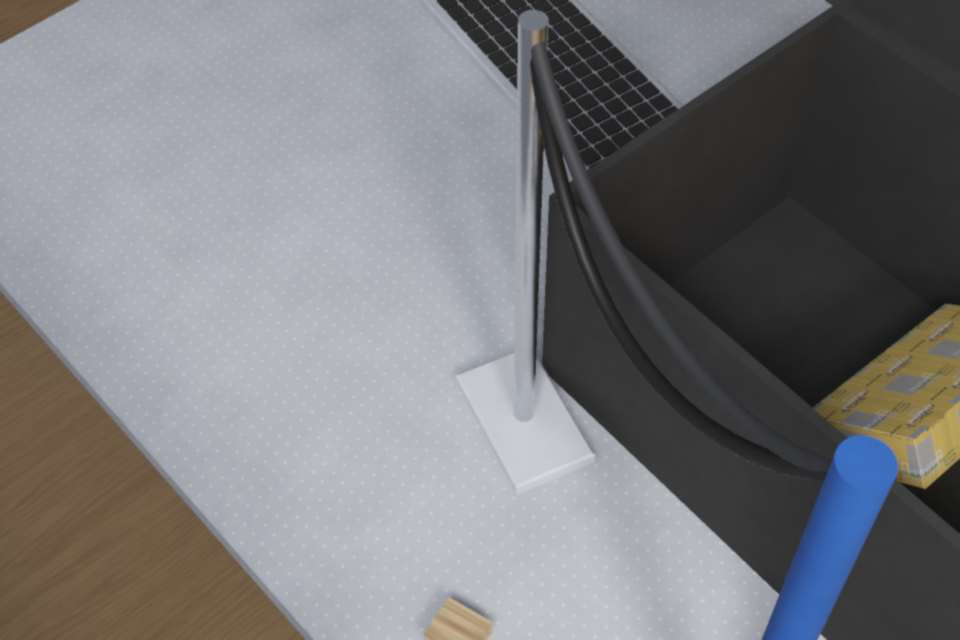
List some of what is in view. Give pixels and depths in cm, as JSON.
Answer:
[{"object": "box", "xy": [908, 399], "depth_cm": 95.2}]

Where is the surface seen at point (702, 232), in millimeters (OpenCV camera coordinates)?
(188, -74, 1157)

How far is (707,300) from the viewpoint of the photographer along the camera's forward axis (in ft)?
3.842

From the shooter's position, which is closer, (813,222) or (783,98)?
(783,98)

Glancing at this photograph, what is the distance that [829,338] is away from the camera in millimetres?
1147

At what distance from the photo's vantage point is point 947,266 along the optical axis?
112.0 cm

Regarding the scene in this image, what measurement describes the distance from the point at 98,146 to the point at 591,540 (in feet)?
1.983

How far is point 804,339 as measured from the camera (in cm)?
114.6

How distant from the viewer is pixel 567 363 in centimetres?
108.9

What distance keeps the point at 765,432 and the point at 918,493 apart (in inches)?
18.01

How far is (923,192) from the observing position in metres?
1.094

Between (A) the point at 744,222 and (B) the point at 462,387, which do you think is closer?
(B) the point at 462,387

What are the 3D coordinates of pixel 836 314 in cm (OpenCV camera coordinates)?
(30.2, -0.5, 116.1)

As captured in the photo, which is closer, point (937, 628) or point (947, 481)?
point (937, 628)

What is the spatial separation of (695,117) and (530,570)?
0.360m

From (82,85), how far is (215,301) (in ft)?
1.007

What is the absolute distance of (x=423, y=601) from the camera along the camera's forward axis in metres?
1.018

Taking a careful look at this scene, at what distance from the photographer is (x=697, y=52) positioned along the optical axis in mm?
1350
